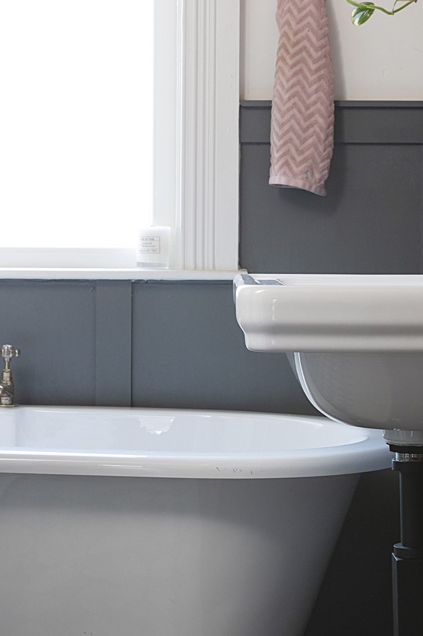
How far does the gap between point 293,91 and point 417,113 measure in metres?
0.30

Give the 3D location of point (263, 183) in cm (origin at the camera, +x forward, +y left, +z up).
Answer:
(259, -12, 32)

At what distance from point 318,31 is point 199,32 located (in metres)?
0.29

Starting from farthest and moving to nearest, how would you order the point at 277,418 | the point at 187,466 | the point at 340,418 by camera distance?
1. the point at 277,418
2. the point at 187,466
3. the point at 340,418

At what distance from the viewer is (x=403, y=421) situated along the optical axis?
134cm

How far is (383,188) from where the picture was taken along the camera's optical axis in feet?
8.43

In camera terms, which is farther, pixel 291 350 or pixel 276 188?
pixel 276 188

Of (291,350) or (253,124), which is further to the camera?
(253,124)

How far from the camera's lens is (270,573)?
1.88 m

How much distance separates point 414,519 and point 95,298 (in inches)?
47.3

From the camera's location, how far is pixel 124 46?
2.73m

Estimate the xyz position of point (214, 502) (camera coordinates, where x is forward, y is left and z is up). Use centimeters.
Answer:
(182, 0, -30)

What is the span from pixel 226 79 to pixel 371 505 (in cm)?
103

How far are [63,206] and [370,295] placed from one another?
1717 mm

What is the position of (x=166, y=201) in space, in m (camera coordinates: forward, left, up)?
(2.70, 0.11, 0.29)

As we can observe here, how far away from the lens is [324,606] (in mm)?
2537

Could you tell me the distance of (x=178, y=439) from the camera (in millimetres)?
2435

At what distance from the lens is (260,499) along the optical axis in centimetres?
183

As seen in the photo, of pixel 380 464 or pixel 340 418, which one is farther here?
pixel 380 464

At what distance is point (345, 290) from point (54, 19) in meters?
1.82

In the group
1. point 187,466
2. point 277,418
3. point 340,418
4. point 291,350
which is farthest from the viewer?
point 277,418

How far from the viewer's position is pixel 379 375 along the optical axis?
4.12ft

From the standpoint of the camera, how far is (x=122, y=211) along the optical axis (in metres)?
2.75
